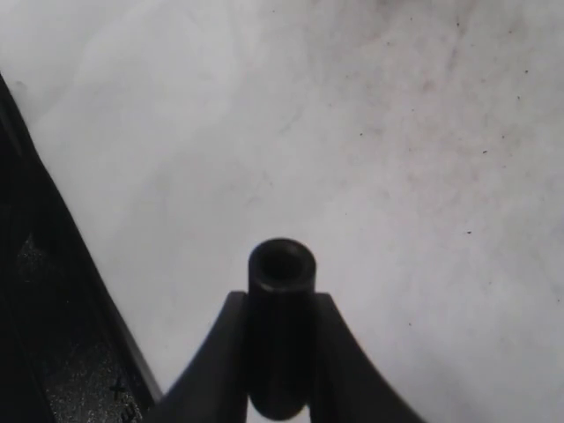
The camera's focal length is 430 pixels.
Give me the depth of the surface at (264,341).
0.099 m, roughly.
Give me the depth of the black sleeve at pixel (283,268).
0.104 m, roughly.
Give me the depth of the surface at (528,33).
0.237 m, roughly.
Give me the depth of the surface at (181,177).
0.265 m, roughly.
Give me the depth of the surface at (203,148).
0.266 m, roughly.
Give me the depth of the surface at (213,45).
0.277 m, roughly.
